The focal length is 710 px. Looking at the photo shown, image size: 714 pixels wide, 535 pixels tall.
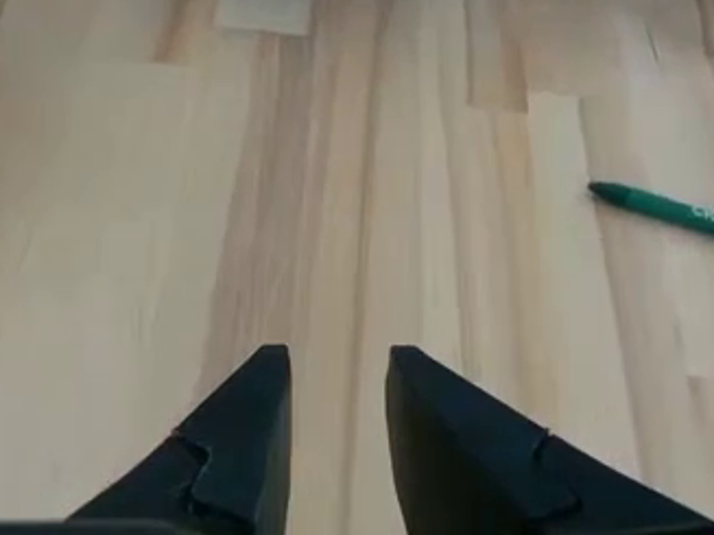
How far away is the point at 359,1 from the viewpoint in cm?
32.4

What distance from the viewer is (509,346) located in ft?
0.828

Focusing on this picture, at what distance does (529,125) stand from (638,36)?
84 mm

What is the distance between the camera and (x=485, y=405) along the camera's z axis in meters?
0.087

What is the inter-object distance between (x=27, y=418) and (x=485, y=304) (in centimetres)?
15.9

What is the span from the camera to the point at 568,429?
0.242 meters

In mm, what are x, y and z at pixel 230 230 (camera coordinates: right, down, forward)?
(-47, -14, 257)

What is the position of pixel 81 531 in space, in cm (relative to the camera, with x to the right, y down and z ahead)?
(-1.4, 1.3, 3.5)

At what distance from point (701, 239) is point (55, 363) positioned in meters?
0.243

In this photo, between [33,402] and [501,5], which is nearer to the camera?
[33,402]

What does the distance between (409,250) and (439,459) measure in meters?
0.180

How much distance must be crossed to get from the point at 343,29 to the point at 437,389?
0.254 metres

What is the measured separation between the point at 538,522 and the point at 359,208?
0.693 feet

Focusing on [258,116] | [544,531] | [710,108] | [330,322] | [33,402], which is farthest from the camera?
[710,108]

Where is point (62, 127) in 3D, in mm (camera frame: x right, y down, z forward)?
(-116, -55, 267)

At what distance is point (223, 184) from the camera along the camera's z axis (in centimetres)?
26.6

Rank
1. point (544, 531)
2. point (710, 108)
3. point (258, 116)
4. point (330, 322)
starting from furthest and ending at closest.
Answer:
point (710, 108), point (258, 116), point (330, 322), point (544, 531)

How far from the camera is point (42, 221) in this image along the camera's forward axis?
24.6cm

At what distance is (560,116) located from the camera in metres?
0.308

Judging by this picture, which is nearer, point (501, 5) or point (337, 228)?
point (337, 228)

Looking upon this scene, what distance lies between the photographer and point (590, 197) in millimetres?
289

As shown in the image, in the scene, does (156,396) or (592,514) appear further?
(156,396)

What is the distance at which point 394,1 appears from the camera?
32.7 centimetres
